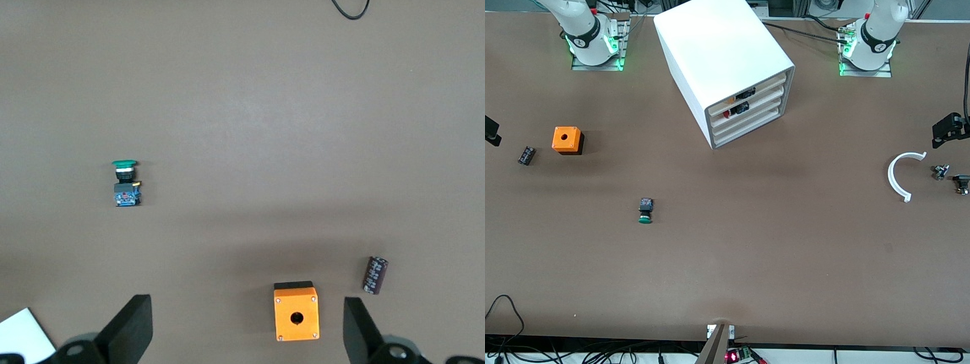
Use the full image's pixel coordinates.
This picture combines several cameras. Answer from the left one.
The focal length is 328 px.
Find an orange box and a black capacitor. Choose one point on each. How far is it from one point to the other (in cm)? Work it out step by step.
Orange box: at (296, 312), depth ≈ 55.6 cm
Black capacitor: at (376, 275), depth ≈ 58.3 cm
Offset in the image plane ≈ 15.5 cm
Depth offset = 58.3 − 55.6 = 2.7 cm
Total distance = √(offset in the image plane² + depth offset²) = √(15.5² + 2.7²) = 15.7 cm
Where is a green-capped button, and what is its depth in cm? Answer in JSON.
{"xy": [126, 183], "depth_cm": 55.6}
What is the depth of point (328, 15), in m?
0.560
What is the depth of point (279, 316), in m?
0.545
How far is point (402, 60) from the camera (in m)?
0.569
